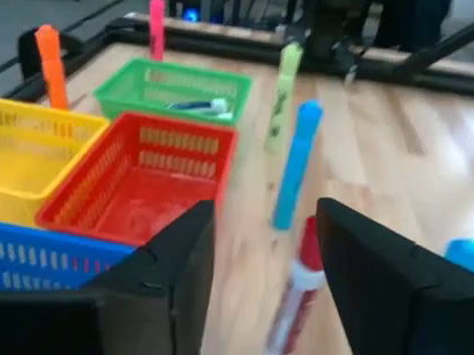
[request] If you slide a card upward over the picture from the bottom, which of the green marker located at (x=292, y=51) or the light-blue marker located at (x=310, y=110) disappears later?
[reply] The green marker
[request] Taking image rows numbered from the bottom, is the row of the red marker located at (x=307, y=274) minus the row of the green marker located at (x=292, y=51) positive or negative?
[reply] Negative
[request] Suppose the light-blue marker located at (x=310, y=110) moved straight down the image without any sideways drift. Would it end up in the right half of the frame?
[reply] Yes
